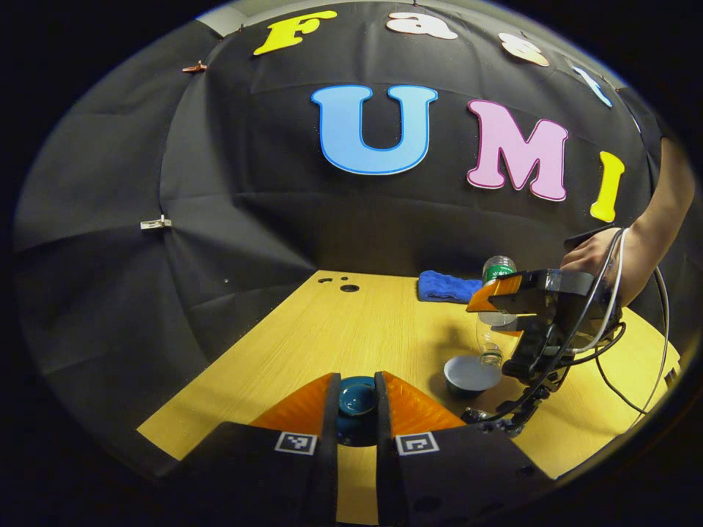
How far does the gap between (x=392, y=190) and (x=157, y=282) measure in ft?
2.383

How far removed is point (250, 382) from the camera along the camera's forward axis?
0.275m

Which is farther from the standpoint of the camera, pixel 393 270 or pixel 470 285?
pixel 393 270

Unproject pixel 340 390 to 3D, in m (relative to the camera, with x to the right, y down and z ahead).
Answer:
(-0.006, 0.081, 0.113)

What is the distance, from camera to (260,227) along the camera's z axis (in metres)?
0.699

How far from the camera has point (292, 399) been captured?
0.324ft

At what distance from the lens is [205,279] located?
621 millimetres

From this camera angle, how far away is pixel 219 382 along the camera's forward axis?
26.1 centimetres

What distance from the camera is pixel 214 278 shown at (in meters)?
0.644

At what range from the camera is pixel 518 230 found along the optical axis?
58.4 centimetres

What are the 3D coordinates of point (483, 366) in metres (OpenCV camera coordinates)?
(0.185, 0.163, 0.257)

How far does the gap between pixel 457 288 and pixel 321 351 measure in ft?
1.429

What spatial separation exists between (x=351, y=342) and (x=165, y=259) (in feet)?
1.878

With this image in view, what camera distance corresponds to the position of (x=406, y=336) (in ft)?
1.407

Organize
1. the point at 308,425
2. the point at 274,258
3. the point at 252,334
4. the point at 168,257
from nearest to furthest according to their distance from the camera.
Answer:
the point at 308,425 → the point at 252,334 → the point at 168,257 → the point at 274,258

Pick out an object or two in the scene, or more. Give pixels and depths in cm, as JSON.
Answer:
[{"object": "table", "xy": [352, 329], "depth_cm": 45.3}, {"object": "dark teal lid", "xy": [356, 399], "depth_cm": 10.8}]

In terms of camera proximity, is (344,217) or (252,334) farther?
(344,217)

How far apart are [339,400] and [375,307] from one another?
1.489 ft
